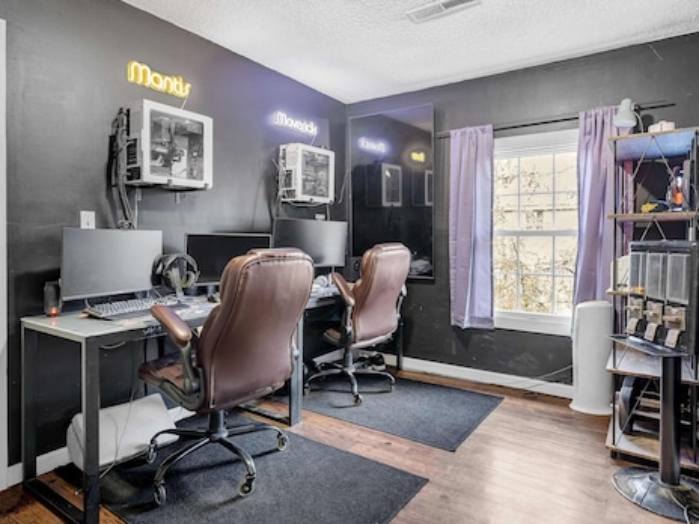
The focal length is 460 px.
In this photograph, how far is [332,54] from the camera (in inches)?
140

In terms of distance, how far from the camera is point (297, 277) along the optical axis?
2228 mm

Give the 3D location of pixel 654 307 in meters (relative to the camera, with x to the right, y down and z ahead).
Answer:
(1.49, 0.22, 2.29)

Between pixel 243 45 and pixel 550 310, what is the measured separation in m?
3.24

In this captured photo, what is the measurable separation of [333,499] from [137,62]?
9.05 ft

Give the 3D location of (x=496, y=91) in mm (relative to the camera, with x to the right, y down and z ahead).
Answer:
(1268, -1481, 3934)

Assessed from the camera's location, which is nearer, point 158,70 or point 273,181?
point 158,70

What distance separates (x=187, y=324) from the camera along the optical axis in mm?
2347

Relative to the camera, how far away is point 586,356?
3.30 meters

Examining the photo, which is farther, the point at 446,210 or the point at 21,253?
the point at 446,210

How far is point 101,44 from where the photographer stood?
8.69 ft

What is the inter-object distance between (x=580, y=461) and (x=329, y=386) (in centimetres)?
188

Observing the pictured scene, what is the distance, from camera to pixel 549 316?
3792 mm

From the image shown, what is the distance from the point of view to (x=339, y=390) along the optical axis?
374 cm

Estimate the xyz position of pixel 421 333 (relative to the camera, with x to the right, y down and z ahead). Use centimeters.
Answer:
(67, 66, 438)

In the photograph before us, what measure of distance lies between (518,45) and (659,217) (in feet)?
5.12

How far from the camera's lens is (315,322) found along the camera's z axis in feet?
14.3

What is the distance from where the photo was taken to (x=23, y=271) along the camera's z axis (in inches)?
92.5

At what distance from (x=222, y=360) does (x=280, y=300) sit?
0.38 m

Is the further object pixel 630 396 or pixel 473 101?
pixel 473 101

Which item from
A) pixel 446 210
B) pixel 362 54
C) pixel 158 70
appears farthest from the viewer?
pixel 446 210

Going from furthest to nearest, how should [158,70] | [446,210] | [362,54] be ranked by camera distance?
[446,210], [362,54], [158,70]

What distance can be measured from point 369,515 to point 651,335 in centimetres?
157
